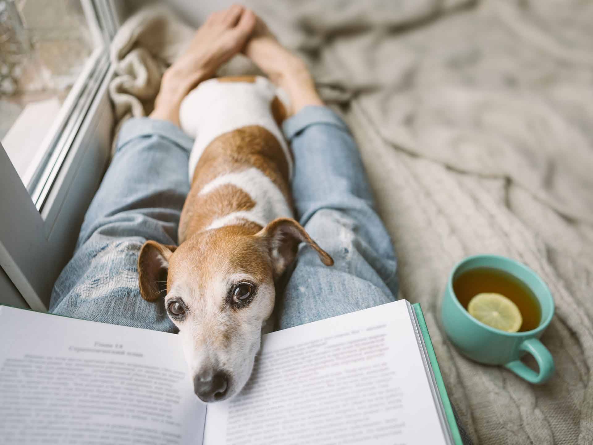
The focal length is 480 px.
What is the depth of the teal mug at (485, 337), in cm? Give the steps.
Opposite edges: (497, 255), (497, 365)
Physical size ~ 10.3 cm
Apparent size = 365 - 255 = 110 px
Depth = focal length * physical size / apparent size = 480 * 10.3 / 110 = 44.9 cm
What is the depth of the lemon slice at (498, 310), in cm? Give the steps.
Opposite edges: (471, 299), (522, 324)
Physical size ~ 5.6 cm
Apparent size = sqrt((522 - 471)**2 + (324 - 299)**2) = 57 px
Depth = focal length * physical size / apparent size = 480 * 5.6 / 57 = 47.2 cm
